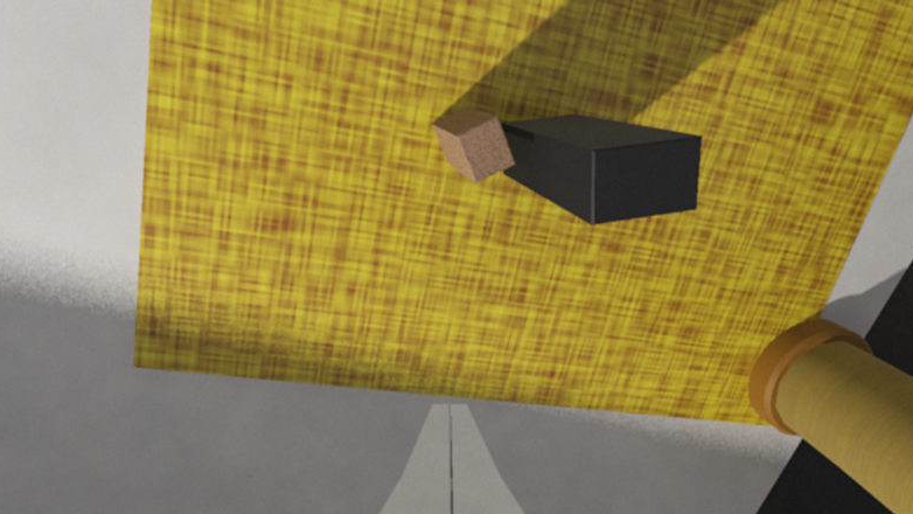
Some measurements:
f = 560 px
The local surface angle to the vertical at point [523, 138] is 0 degrees.
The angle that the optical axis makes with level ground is 68 degrees.
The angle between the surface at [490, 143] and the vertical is 90 degrees.
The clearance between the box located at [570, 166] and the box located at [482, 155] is 0.5 inches.
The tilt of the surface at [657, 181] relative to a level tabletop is 0 degrees.
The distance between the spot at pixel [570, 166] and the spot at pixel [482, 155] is 1.8 inches.
